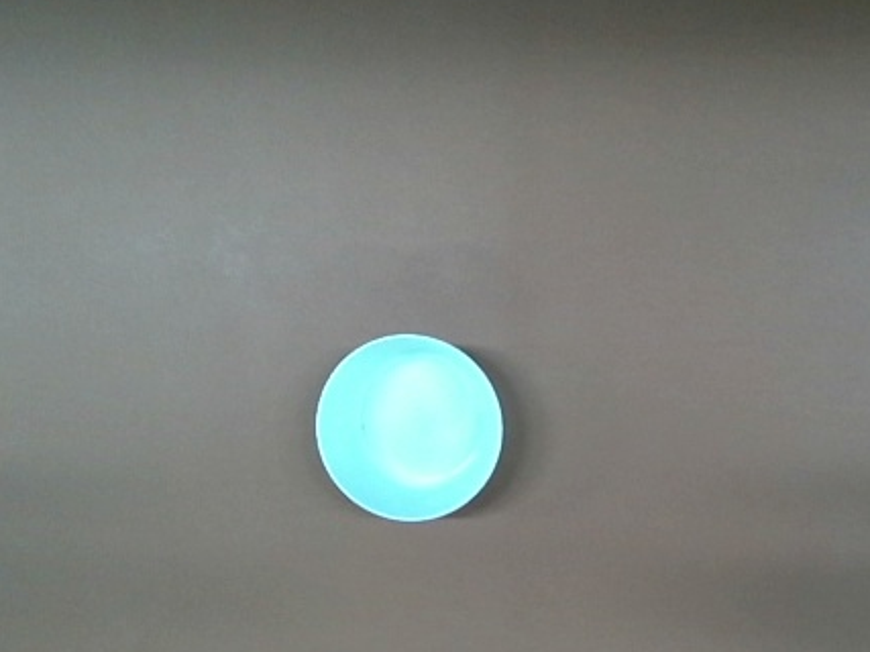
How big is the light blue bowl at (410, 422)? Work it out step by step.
True span: about 12.2 cm
Edge pixels: (316, 427), (502, 427)
Span in the image = 502 - 316 = 186 px
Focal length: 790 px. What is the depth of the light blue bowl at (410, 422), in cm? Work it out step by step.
Distance = focal length * true span / span in the image = 790 * 12.2 / 186 = 51.8 cm
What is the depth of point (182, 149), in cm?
54.4
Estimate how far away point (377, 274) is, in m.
0.540
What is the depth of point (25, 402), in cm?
56.6
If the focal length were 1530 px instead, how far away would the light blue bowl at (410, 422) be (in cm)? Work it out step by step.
Distance = focal length * true span / span in the image = 1530 * 12.2 / 186 = 100.4 cm
